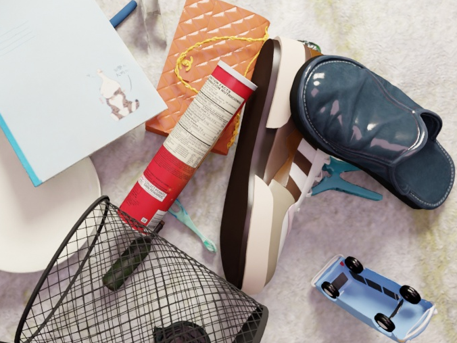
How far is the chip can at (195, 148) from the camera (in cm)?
71.7
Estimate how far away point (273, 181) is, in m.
0.66
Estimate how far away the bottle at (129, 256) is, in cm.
76.3
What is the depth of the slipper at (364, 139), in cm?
68.2
